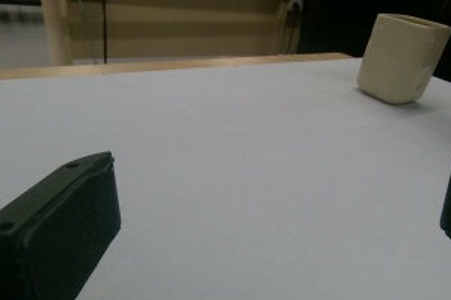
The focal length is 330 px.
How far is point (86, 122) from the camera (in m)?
0.292
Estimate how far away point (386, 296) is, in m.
0.184
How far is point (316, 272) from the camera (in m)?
0.191
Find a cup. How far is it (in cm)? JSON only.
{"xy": [409, 38], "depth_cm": 41.7}
